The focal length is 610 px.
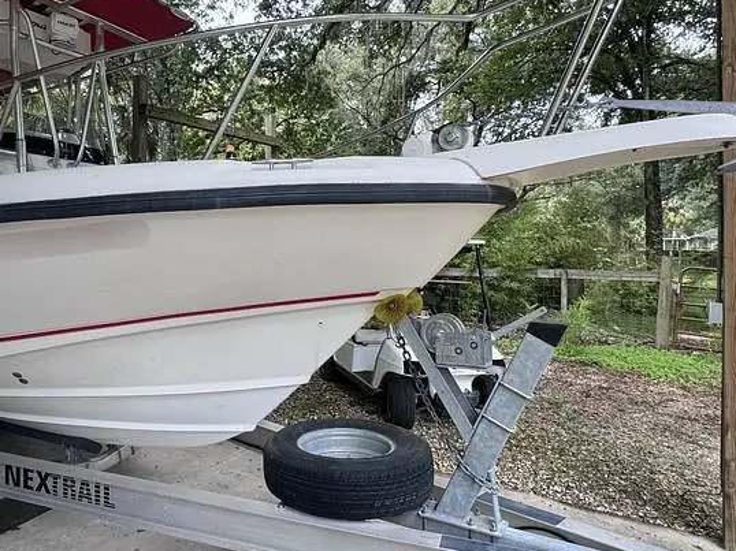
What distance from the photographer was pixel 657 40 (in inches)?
449

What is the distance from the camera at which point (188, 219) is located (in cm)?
190

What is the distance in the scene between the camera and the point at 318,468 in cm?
202

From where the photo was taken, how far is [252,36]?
747 centimetres

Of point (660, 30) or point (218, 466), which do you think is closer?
point (218, 466)

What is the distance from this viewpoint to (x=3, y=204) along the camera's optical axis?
1.93m

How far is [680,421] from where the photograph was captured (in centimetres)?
527

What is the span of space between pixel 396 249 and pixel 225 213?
1.94 ft

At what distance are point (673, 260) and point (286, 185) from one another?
24.5 feet

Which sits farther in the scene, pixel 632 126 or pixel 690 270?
pixel 690 270

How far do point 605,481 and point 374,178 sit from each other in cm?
280

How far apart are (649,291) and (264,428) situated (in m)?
6.46

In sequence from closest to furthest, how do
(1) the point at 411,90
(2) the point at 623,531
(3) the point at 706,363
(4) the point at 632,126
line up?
(4) the point at 632,126, (2) the point at 623,531, (3) the point at 706,363, (1) the point at 411,90

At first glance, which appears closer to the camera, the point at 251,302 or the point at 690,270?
the point at 251,302

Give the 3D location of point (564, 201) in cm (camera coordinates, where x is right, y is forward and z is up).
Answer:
(292, 1026, 120)

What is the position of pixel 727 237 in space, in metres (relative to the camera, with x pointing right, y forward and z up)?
(1.61, 3.21, 0.19)

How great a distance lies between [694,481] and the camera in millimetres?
4017

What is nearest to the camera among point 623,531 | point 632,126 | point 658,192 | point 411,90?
point 632,126

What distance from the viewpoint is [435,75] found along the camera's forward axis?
961 cm

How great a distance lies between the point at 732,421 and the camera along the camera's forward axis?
3217 mm

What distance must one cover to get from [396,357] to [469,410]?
7.25ft

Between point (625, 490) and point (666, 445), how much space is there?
3.36 ft

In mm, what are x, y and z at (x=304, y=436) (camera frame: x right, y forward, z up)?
(-268, 2378, -619)
